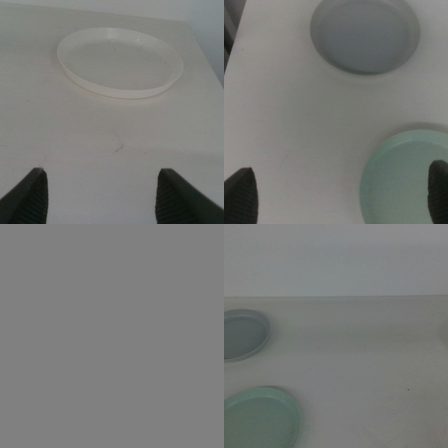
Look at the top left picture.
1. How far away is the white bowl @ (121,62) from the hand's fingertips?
34.5 cm.
